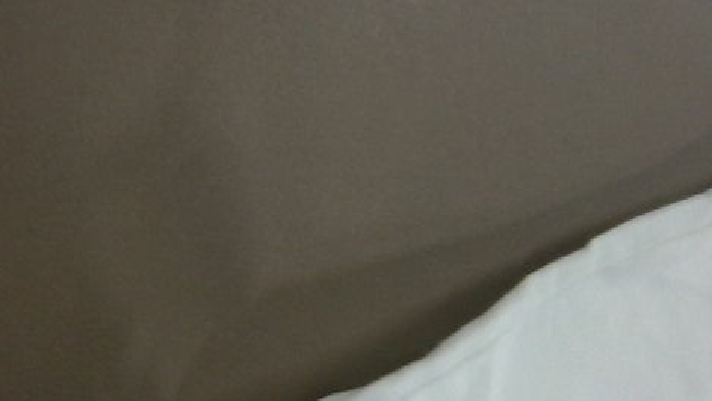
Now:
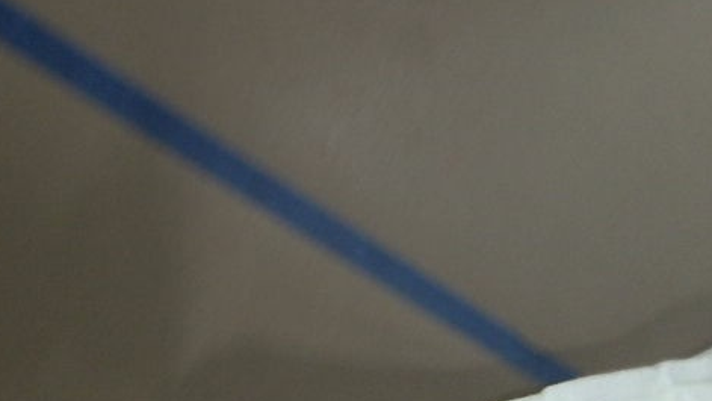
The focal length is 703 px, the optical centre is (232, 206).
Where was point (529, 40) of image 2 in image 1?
out of view
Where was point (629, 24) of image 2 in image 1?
out of view
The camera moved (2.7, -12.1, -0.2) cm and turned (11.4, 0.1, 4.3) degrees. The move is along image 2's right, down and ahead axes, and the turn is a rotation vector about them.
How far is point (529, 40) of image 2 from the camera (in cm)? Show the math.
In image 1: out of view, so can't triangulate
Estimated depth: about 24.4 cm
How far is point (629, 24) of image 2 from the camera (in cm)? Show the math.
In image 1: out of view, so can't triangulate
Estimated depth: about 26.5 cm
